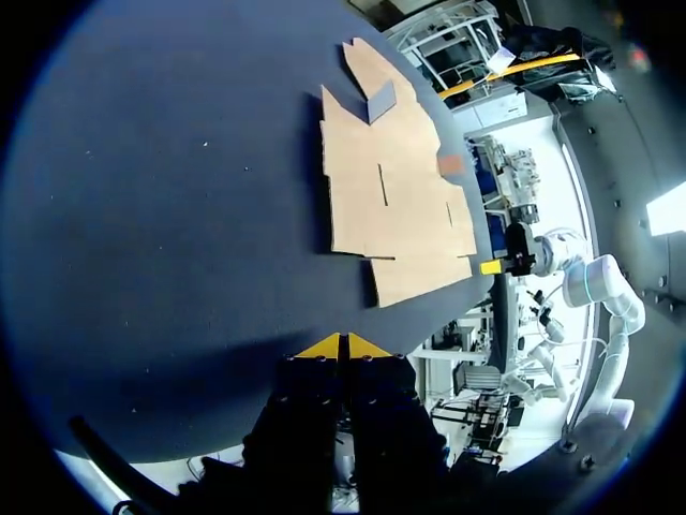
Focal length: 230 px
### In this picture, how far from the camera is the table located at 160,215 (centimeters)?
Around 7 cm.

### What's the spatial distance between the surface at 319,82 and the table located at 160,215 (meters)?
Around 0.18 m.

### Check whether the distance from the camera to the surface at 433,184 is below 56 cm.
Yes.

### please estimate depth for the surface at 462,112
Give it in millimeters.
Around 3035 mm.

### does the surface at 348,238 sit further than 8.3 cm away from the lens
Yes.

